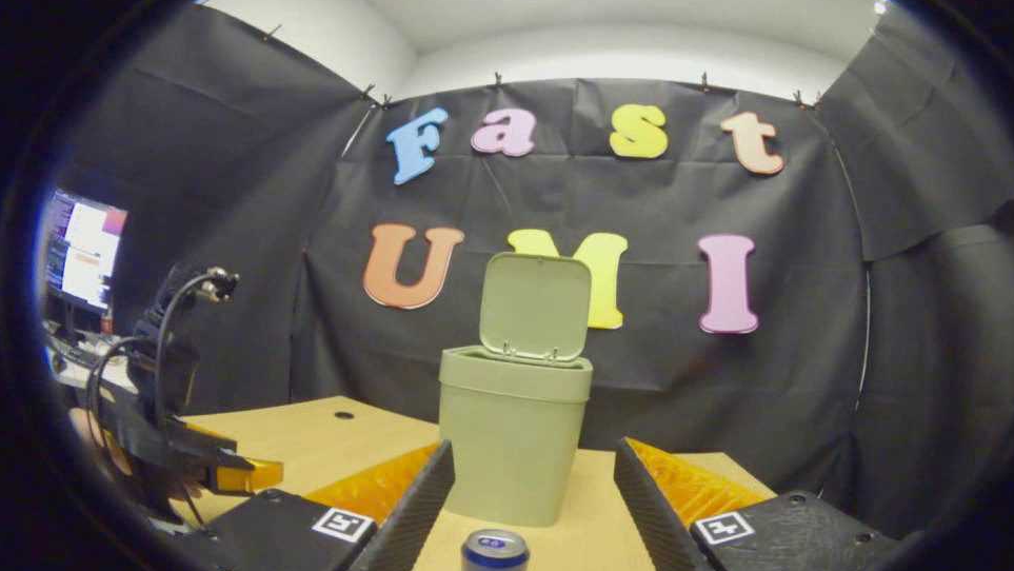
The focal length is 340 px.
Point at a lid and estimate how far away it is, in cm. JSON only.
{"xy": [539, 286], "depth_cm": 59.0}
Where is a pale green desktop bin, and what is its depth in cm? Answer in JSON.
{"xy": [516, 380], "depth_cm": 40.0}
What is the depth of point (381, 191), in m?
1.055
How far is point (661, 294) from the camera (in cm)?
86.2
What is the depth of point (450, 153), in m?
1.056
